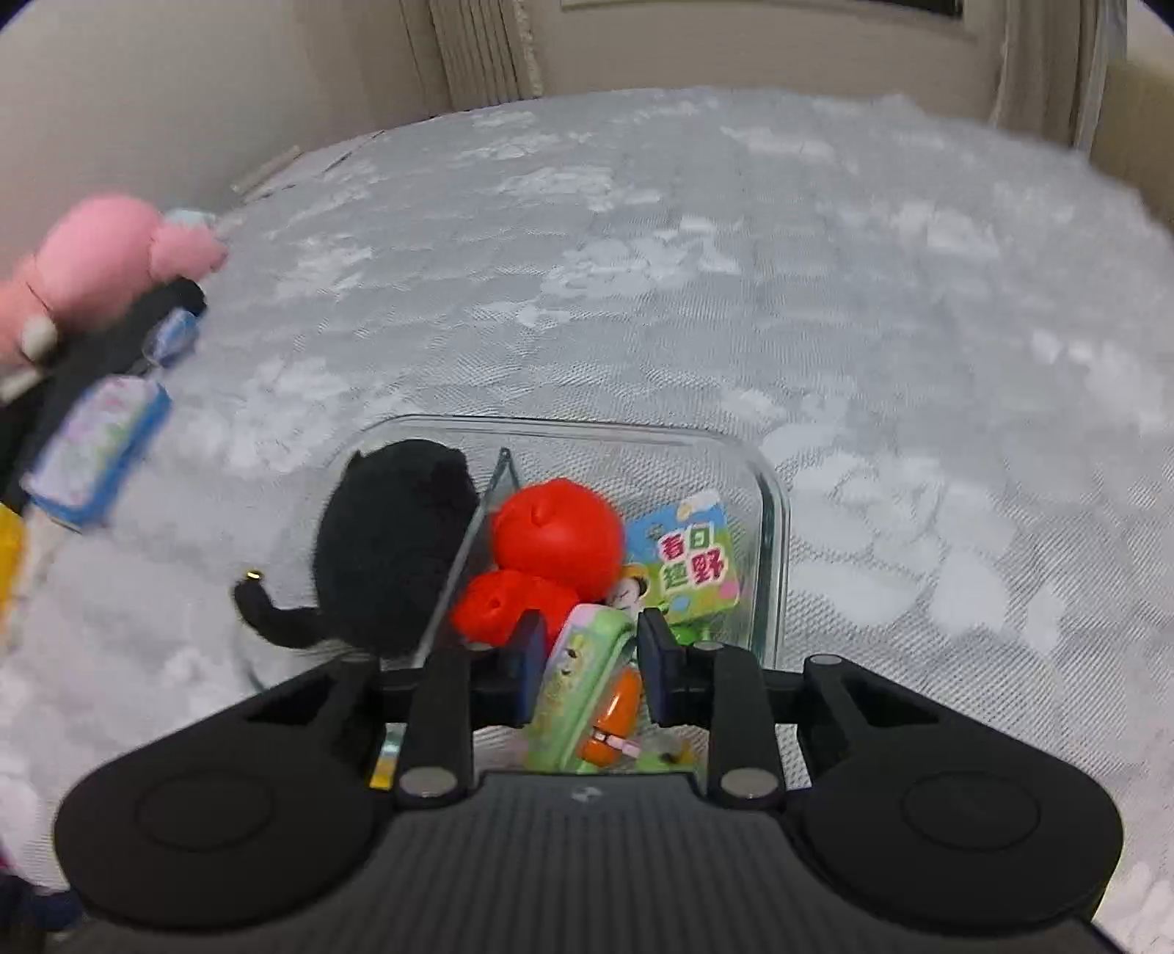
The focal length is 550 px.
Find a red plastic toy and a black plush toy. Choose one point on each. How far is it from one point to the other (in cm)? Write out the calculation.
Red plastic toy: pixel (560, 531), depth ≈ 19.1 cm
Black plush toy: pixel (397, 514), depth ≈ 19.0 cm
Difference across the image ≈ 5.9 cm
Depth difference = 19.1 - 19.0 = 0.1 cm
Total distance = √(difference across the image² + depth difference²) = √(5.9² + 0.1²) = 5.9 cm
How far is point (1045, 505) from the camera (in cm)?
21.0
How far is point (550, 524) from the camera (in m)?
0.193
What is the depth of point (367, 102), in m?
1.231
